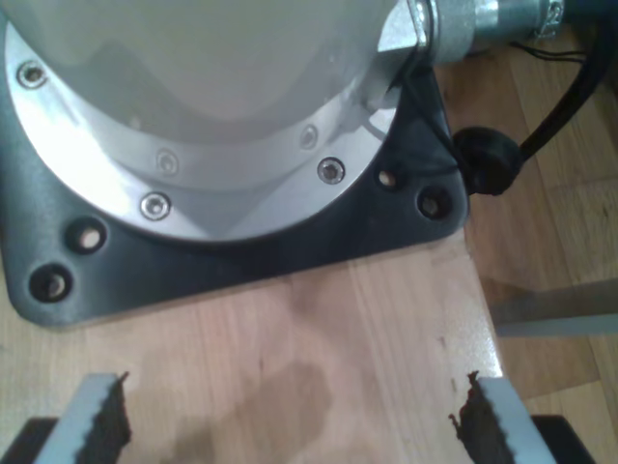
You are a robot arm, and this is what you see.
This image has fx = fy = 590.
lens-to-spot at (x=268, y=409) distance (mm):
182
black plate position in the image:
(x=242, y=262)
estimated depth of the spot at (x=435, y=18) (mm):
160
